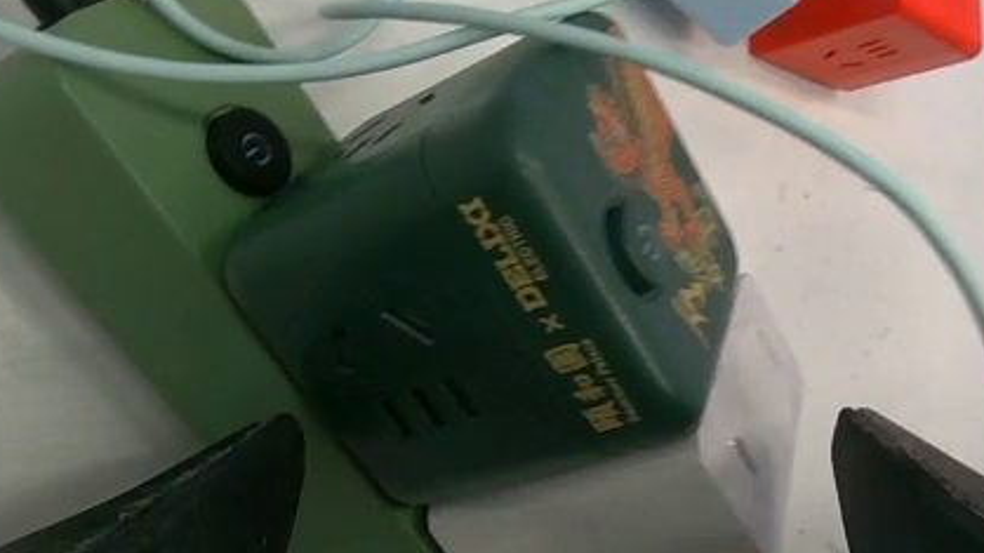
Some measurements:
Sweeping your gaze from the left side of the picture, which of the white adapter seen at (681, 511) or the green power strip would you notice earlier?
The green power strip
If the arm picks up the dark green cube adapter seen at (493, 292) and sets it down on the green power strip, is its sideways motion in the image rightward?
No
Which of the dark green cube adapter seen at (493, 292) or the white adapter seen at (681, 511) does not have the other one to its right, from the camera's view?
The white adapter
